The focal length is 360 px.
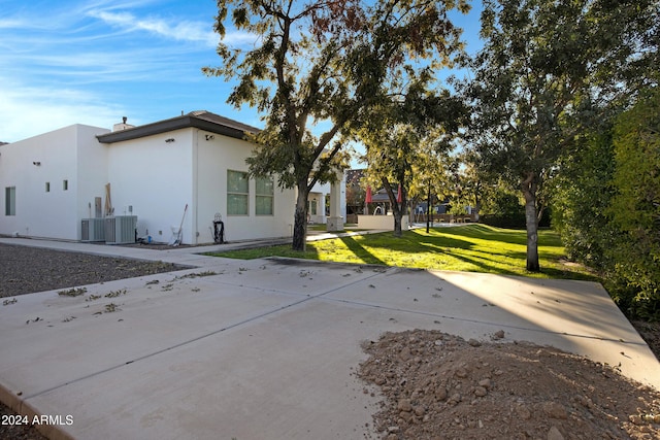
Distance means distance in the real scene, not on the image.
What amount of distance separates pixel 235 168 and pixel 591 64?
11.5m

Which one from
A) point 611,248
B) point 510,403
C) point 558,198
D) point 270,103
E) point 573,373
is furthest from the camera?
point 270,103

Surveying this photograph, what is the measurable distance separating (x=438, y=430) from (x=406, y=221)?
2396cm

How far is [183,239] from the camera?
12.9 m

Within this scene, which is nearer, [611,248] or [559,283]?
[611,248]

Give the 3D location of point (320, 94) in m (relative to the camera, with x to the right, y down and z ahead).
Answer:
(-0.30, -3.79, 10.74)

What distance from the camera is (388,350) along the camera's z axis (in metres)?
3.23

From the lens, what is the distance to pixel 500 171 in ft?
23.9

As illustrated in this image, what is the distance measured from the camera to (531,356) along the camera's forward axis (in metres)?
2.90

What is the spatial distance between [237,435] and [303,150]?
9.16m

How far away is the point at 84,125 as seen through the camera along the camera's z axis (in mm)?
14453

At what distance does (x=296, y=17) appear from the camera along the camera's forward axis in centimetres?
1022

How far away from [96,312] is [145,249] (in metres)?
7.58

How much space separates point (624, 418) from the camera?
209cm

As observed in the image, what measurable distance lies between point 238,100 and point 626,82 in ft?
30.7

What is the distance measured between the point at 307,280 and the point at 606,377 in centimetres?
482

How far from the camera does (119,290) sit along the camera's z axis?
19.8 feet

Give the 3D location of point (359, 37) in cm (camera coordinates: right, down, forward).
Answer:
(81, -504, 983)

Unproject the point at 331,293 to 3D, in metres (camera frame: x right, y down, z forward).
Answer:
(0.03, 1.19, 5.80)

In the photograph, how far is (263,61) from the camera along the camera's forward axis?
10641 millimetres

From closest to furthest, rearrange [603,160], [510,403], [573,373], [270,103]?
[510,403]
[573,373]
[603,160]
[270,103]

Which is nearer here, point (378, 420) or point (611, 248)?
point (378, 420)

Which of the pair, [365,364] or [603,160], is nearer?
[365,364]
